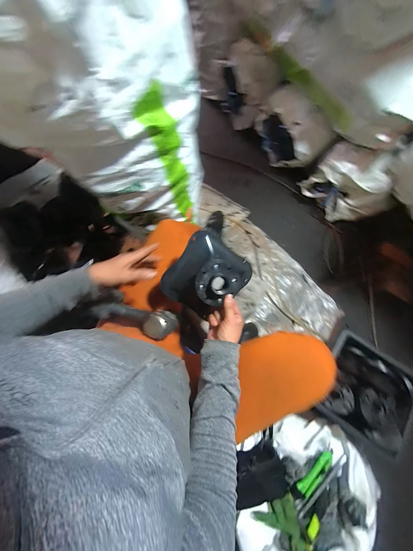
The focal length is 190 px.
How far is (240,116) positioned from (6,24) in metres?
1.18

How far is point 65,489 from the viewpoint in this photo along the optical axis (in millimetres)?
125

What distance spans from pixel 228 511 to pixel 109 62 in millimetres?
668

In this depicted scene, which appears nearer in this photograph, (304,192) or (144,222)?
(144,222)

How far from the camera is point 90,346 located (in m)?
0.25

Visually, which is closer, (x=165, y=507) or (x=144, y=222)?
(x=165, y=507)

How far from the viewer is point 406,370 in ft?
1.89

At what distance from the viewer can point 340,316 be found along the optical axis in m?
0.84

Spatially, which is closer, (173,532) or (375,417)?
(173,532)

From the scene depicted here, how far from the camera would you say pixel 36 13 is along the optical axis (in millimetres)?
210

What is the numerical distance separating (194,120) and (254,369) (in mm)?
606

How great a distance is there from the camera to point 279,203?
104.2 cm

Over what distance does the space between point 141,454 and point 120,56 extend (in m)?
0.53

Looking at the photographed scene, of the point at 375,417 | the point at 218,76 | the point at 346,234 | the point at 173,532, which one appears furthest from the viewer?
the point at 218,76

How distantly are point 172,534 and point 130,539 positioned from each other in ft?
0.13

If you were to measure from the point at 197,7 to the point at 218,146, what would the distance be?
25.41 inches

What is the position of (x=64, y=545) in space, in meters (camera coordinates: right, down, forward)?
(-0.081, 0.155, 0.110)

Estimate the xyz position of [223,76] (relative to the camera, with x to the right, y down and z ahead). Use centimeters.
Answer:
(9.5, -113.8, 109.3)

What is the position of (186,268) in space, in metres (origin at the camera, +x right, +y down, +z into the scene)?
(-0.046, -0.015, 0.437)

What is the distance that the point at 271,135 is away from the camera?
3.349 ft

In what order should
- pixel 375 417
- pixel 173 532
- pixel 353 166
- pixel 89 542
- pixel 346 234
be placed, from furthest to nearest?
pixel 346 234, pixel 353 166, pixel 375 417, pixel 173 532, pixel 89 542

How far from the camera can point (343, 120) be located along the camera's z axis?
77.5 centimetres

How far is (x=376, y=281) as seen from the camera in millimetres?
949
